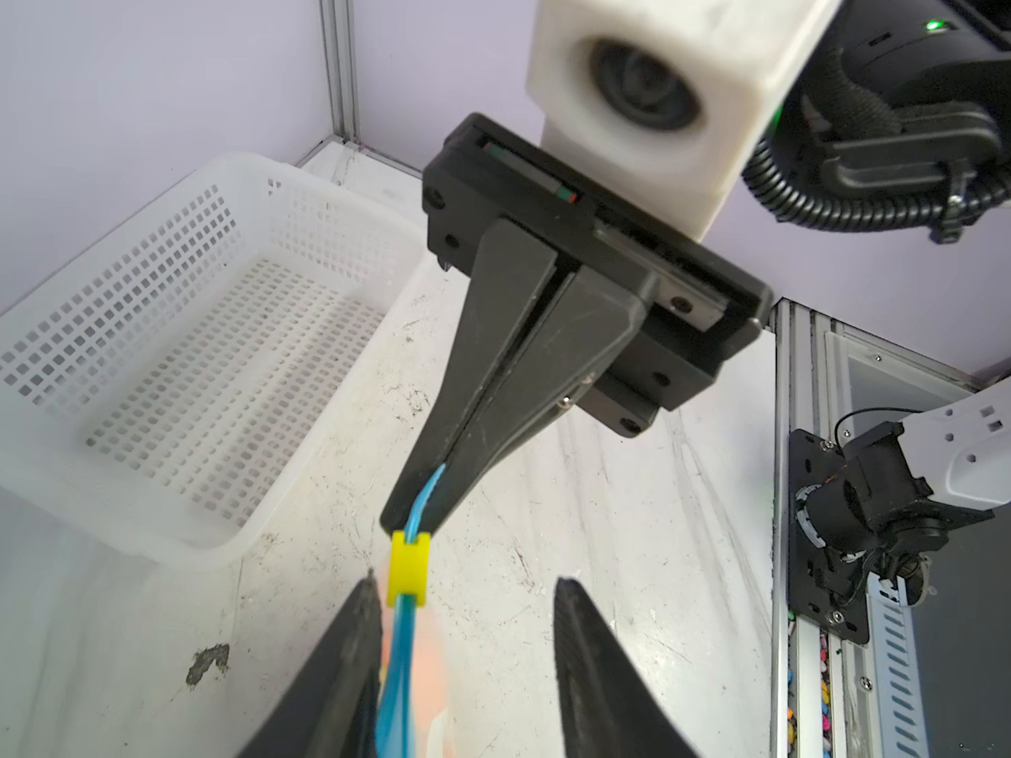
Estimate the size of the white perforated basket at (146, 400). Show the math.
Physical size ≈ 35.3 cm
Opposite edges: (54, 513), (295, 168)
Size in pixels = √((295 − 54)² + (513 − 168)²) = 421 px
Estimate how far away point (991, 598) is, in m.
0.466
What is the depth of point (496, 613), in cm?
39.3
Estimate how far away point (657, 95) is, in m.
0.076
